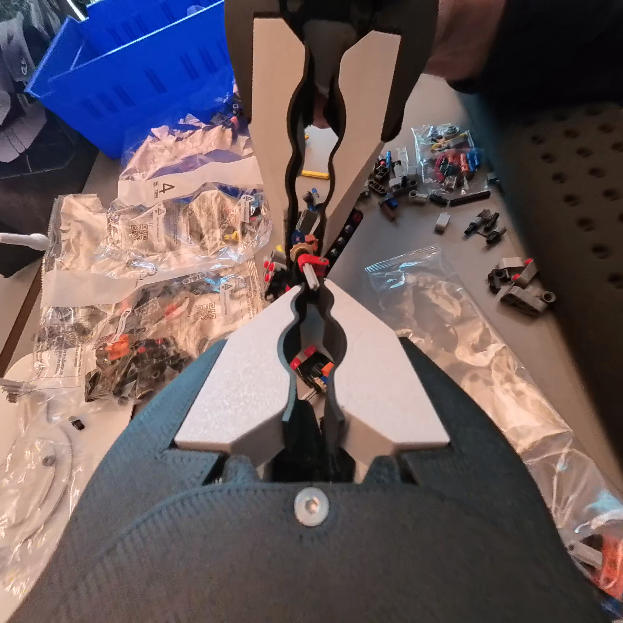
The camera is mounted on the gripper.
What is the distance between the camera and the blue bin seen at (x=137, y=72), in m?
around 0.327 meters
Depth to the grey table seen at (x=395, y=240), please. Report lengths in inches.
around 9.4 inches
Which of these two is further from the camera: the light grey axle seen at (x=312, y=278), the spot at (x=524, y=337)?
the spot at (x=524, y=337)
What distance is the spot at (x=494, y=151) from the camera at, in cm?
around 23.4 centimeters
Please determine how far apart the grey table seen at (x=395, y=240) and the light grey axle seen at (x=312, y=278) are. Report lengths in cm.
around 13.4 centimeters
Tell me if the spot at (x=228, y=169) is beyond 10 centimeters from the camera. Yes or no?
yes
